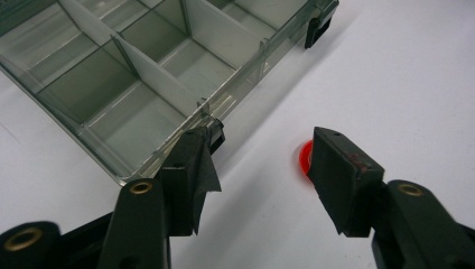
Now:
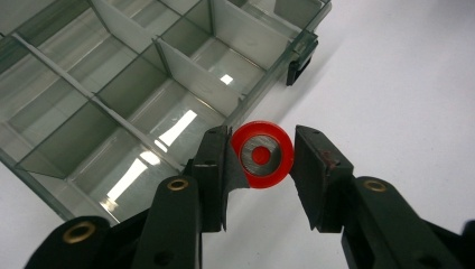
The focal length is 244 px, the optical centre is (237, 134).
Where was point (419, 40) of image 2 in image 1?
[440, 13]
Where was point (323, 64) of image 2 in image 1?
[341, 31]
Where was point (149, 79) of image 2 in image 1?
[170, 32]
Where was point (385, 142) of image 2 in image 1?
[405, 107]
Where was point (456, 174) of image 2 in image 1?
out of view
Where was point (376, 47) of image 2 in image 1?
[396, 18]
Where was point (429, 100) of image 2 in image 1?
[451, 69]
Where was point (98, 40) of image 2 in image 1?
[119, 2]
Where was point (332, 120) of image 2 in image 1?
[350, 83]
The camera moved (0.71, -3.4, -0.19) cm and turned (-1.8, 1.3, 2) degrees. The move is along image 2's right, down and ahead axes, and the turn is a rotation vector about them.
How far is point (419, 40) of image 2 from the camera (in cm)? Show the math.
In image 1: (440, 13)
Lens distortion: small
Without the rotation = (440, 13) rotated by (1.8, -1.3, -2) degrees = (430, -1)
Shift in y = -1 - 40 = -41 px
Pixels from centre = -1 - 134 = -135 px
Depth = (focal length × move down - pixels from centre × move ahead) / shift = (244 × (-3.4) - (-135) × (-0.19)) / (-41) = (-829.6 - 25.65) / (-41) = -855.25 / (-41) = 20.9 cm
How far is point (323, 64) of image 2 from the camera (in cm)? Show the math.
In image 1: (341, 31)
Lens distortion: small
Without the rotation = (341, 31) rotated by (1.8, -1.3, -2) degrees = (332, 19)
Shift in y = 19 - 64 = -45 px
Pixels from centre = 19 - 134 = -115 px
Depth = (focal length × move down - pixels from centre × move ahead) / shift = (244 × (-3.4) - (-115) × (-0.19)) / (-45) = (-829.6 - 21.85) / (-45) = -851.45 / (-45) = 18.9 cm
